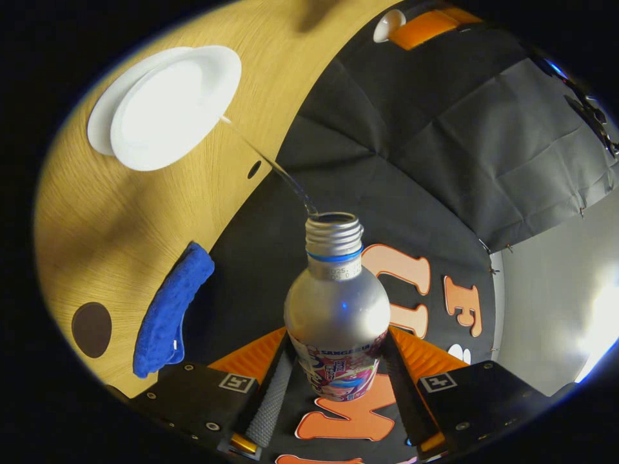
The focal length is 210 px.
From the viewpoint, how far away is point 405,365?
7.4cm

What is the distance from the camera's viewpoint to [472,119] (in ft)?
1.643

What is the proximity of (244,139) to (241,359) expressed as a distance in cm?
37.9

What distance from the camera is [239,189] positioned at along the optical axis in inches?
19.22

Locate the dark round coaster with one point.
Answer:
(91, 329)

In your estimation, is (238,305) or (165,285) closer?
(165,285)

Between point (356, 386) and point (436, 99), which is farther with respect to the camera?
point (436, 99)

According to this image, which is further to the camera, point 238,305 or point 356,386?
point 238,305

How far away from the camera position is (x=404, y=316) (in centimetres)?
50.6

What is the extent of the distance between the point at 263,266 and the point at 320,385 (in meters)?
0.388

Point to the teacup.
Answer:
[177,103]

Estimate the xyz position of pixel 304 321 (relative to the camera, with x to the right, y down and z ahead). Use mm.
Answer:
(-3, 49, 92)

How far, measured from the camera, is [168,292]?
26.7 centimetres

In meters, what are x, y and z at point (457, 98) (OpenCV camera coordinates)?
(0.547, -0.611, 0.484)

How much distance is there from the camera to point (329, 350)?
0.087 meters

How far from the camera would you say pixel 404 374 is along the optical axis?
68 millimetres

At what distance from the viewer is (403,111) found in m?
0.551

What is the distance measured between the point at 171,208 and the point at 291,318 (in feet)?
0.773

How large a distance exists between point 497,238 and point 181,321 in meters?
1.640

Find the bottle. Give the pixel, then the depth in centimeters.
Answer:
[337,302], 8.8 centimeters

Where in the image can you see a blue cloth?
(170, 309)
